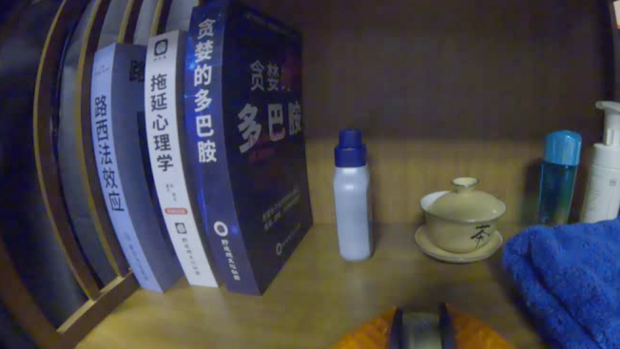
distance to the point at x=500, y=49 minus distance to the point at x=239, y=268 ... 3.9 centimetres
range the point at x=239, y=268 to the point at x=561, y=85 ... 40.9 centimetres
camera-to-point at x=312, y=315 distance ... 21.2 centimetres
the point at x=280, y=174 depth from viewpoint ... 30.7 centimetres
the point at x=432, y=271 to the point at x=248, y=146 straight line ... 19.7 centimetres
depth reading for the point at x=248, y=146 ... 24.7 centimetres
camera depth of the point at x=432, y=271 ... 24.6 centimetres
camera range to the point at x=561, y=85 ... 26.6 centimetres
